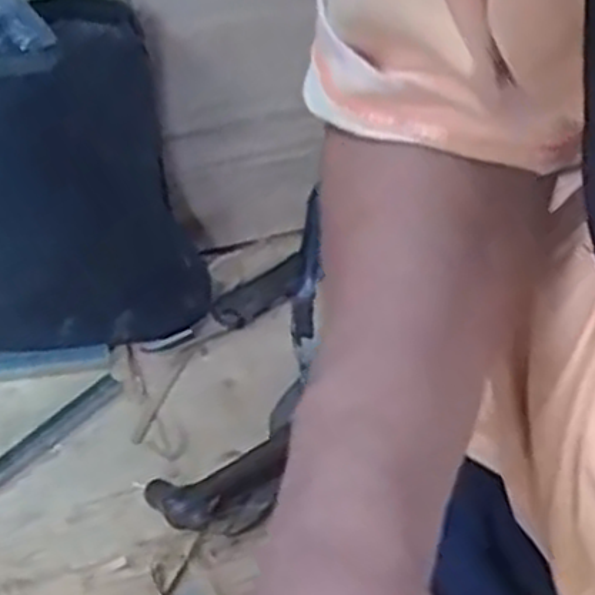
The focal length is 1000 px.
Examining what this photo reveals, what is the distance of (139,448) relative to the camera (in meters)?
0.56

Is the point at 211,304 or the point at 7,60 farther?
the point at 211,304

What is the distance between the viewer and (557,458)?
35.0 centimetres

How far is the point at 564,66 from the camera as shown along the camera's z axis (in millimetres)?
282

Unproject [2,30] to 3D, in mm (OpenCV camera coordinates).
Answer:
(-143, -128, 487)

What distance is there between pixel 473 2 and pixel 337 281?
96 mm

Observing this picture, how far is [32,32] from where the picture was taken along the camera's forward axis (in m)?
0.50

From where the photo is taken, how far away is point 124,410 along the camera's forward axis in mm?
574

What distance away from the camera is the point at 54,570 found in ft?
1.65

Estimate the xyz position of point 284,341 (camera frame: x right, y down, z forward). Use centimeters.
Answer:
(-0.8, 2.7, 61.6)

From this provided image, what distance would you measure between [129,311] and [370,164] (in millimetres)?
267

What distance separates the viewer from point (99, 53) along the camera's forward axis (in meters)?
0.49

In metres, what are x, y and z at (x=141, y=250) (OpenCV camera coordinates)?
(-0.088, -0.026, 0.561)

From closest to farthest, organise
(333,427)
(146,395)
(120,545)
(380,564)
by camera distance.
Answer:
(380,564) → (333,427) → (120,545) → (146,395)

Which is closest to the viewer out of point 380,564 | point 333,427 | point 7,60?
point 380,564

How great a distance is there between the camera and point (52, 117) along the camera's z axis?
1.552 ft

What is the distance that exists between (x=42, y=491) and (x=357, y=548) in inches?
12.96

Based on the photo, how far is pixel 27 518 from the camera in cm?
52.0

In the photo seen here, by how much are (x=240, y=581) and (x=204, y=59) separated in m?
0.31

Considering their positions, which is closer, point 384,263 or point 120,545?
point 384,263

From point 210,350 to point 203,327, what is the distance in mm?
15

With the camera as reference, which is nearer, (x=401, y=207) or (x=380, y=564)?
(x=380, y=564)

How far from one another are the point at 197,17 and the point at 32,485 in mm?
288
